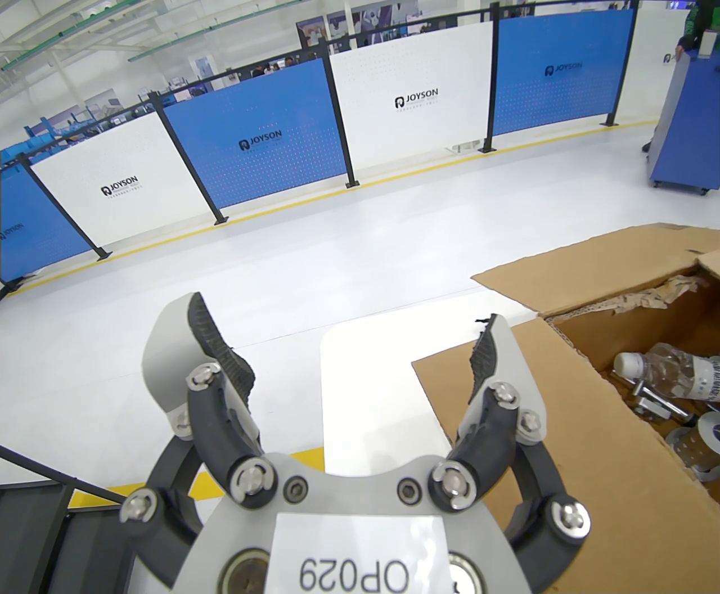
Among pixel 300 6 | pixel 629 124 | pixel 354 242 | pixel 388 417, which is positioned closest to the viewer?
pixel 388 417

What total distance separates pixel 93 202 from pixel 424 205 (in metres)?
3.039

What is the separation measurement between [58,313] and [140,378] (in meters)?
1.440

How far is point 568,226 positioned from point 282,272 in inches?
72.46

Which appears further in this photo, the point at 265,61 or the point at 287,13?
the point at 287,13

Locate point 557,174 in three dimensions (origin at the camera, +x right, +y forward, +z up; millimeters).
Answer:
(1707, 2108, 1046)

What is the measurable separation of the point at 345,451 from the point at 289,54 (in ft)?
9.096

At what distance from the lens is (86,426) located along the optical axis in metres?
1.196

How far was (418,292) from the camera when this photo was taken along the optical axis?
1.441 m

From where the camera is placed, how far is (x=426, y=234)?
1834 mm

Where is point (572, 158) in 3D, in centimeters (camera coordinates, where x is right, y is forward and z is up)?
(199.4, 226.7, 128.0)

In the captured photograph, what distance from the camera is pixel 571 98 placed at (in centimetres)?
248.6

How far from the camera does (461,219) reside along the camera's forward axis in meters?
1.883

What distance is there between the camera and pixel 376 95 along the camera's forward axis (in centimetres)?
225.8

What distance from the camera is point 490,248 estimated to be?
62.71 inches

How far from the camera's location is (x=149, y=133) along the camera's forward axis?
2184mm

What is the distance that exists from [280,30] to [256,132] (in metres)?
3.679

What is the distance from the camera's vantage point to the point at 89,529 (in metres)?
0.810

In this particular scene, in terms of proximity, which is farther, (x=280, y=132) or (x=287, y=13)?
(x=287, y=13)

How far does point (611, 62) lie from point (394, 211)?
278.6 cm

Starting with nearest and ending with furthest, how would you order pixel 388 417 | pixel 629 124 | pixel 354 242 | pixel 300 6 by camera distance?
pixel 388 417 → pixel 354 242 → pixel 629 124 → pixel 300 6

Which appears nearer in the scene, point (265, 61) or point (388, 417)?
point (388, 417)

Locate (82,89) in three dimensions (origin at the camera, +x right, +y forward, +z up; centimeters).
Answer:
(-464.2, 417.2, 373.1)
